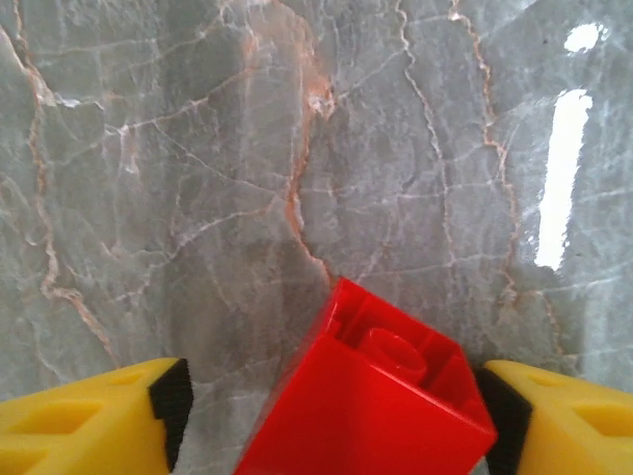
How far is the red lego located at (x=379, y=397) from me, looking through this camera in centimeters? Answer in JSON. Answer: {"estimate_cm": 6}
